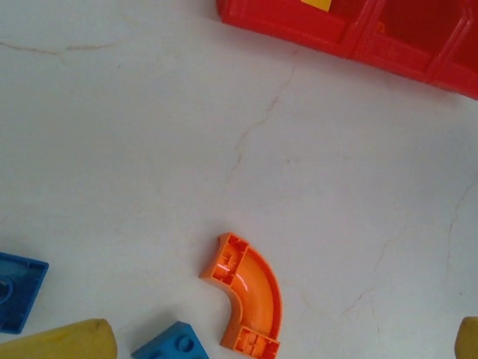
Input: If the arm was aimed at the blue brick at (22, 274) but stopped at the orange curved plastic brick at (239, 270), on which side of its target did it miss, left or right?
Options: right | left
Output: right
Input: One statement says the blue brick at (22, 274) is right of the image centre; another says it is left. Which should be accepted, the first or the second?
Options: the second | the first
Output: the second
